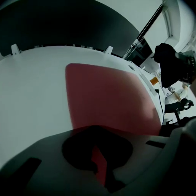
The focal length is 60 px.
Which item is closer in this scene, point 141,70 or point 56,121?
point 56,121

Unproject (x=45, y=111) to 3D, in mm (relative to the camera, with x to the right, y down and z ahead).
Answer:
(-100, 27, 83)

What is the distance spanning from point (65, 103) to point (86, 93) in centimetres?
5.3

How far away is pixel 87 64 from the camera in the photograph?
19.4cm

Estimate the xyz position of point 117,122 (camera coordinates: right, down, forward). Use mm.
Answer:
(50, 63, 140)

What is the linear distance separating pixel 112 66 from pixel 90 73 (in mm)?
156

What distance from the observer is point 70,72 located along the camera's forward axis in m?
0.148

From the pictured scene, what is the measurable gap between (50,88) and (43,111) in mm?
54

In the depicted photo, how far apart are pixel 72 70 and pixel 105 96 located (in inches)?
5.05

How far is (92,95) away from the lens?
0.142m

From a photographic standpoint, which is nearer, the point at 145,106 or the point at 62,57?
the point at 62,57

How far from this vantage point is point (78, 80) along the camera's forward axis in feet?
0.482

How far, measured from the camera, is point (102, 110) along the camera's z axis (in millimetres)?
133

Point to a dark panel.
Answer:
(64, 27)

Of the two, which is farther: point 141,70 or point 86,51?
point 141,70

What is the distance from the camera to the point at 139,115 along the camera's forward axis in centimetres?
17.5

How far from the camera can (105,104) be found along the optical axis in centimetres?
14.4

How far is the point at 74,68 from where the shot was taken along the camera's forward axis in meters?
0.162
